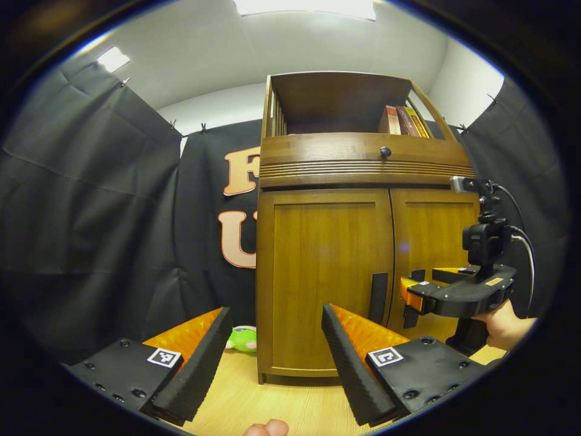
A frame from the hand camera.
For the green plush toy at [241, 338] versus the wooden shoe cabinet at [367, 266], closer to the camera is the wooden shoe cabinet.
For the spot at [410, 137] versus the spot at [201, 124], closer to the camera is the spot at [410, 137].
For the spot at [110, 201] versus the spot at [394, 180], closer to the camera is the spot at [394, 180].
